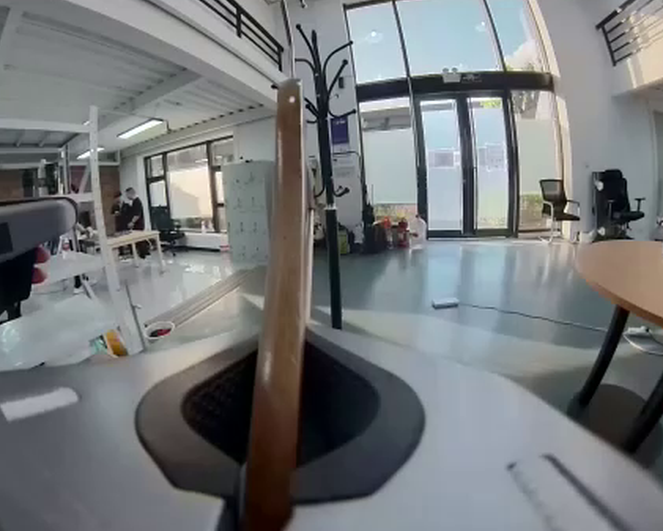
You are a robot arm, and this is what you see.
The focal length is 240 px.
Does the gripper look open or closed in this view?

Can't tell; no jaws are clearly visible

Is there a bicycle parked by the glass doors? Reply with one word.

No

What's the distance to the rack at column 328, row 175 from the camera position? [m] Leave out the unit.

0.89

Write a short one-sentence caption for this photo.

A wooden stick stands upright in front of a bright, high-ceilinged room with tall glass doors and a black coat stand.

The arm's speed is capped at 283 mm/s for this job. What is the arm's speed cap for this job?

283 mm/s

